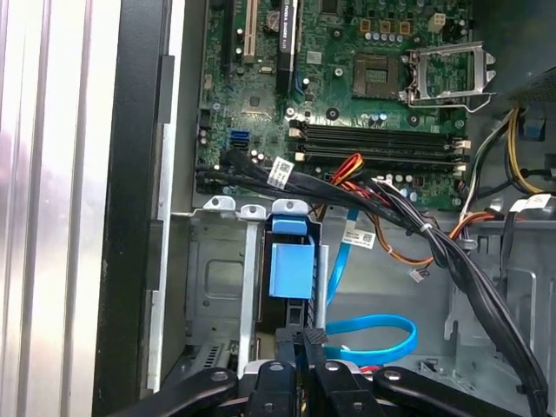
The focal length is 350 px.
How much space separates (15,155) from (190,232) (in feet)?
0.602

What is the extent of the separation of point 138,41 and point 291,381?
0.151m

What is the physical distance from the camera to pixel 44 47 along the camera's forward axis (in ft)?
1.076

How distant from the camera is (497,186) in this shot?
0.321m

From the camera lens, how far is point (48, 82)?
327mm

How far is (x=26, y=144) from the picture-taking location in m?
0.324

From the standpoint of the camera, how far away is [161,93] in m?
0.156

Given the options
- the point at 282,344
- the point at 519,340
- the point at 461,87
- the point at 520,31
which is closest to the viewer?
the point at 282,344

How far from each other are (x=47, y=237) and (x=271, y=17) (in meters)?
0.291

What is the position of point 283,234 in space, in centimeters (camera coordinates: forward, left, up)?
(17.2, -0.4, -1.1)

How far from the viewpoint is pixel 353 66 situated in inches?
12.41

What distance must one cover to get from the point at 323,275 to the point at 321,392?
0.264 ft

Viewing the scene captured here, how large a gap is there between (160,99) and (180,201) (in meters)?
0.112

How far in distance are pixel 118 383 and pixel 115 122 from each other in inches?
4.50

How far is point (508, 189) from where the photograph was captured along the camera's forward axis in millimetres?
321

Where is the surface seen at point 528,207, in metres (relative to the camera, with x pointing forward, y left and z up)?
(0.234, -0.173, 0.003)

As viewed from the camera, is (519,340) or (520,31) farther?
(520,31)

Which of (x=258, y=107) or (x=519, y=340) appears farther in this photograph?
(x=258, y=107)

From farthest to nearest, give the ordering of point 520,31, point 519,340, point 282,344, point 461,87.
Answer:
point 461,87 → point 520,31 → point 519,340 → point 282,344

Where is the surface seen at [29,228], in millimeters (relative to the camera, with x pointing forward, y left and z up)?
(323, 233, -16)

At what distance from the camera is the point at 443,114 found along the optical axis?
317 millimetres

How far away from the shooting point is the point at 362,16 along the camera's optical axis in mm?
318

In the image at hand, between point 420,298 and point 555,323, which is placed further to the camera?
point 420,298
